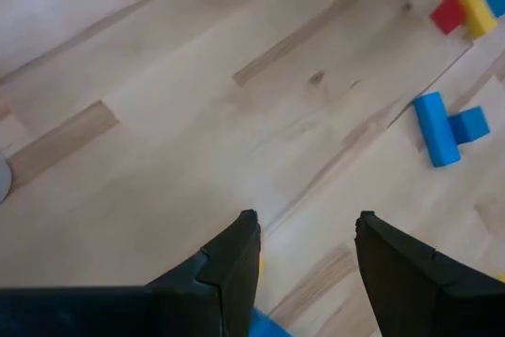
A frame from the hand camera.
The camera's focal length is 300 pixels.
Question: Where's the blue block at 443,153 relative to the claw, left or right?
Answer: right

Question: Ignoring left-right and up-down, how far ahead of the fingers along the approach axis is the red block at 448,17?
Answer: ~28.6 centimetres

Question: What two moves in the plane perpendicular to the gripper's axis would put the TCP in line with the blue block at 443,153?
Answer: right: 15.5 centimetres, down: 3.2 centimetres

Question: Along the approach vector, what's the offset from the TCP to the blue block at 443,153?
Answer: ~19.9 centimetres

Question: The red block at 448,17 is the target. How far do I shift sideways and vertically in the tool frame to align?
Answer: right: 17.9 centimetres, up: 10.4 centimetres

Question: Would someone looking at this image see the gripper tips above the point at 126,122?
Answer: nope

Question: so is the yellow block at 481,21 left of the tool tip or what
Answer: nope

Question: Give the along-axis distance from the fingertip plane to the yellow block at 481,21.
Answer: ~28.5 centimetres

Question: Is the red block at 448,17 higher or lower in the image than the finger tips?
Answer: higher

